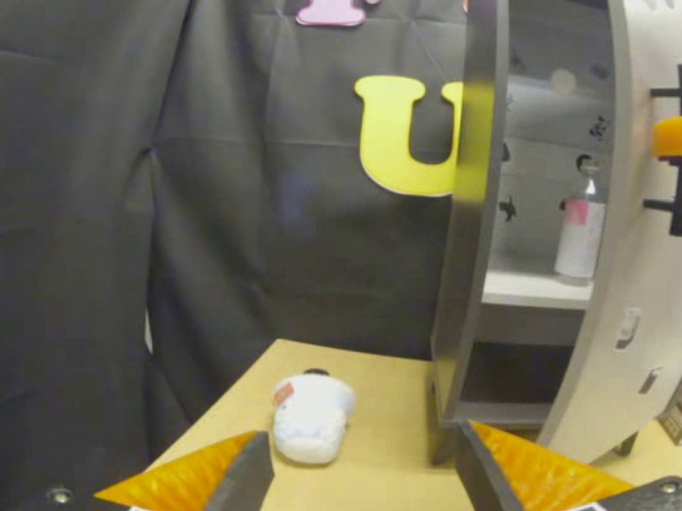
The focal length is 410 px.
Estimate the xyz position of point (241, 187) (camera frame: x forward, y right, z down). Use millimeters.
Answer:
(825, -214, -163)

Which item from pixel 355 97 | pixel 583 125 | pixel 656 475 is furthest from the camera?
pixel 355 97

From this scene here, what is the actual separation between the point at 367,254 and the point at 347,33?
539mm

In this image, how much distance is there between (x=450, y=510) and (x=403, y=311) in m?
0.55

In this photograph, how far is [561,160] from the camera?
543 millimetres

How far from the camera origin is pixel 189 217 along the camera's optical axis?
33.95 inches

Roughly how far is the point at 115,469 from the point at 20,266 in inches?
27.37

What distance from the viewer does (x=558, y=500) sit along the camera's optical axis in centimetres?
7.6

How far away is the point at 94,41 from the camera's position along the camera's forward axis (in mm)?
652

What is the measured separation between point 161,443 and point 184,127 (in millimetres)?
1065

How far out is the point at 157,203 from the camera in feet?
2.87

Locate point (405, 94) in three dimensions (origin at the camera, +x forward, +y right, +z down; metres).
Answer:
(0.734, 0.126, -0.365)

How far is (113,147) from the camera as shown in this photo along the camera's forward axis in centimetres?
81.0

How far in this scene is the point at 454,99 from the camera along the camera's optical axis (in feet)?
2.39

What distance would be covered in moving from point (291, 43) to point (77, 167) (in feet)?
1.82

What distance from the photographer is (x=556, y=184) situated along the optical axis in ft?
1.82

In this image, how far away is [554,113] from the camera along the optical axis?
1.720 ft

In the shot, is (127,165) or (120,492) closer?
(120,492)

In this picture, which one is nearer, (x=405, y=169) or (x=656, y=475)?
(x=656, y=475)

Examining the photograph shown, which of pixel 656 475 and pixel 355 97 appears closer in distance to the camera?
pixel 656 475

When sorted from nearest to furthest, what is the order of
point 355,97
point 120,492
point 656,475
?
point 120,492
point 656,475
point 355,97

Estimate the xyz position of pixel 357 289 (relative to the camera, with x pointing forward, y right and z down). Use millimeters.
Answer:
(839, 35, 83)

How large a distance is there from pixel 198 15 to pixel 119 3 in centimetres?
21.9
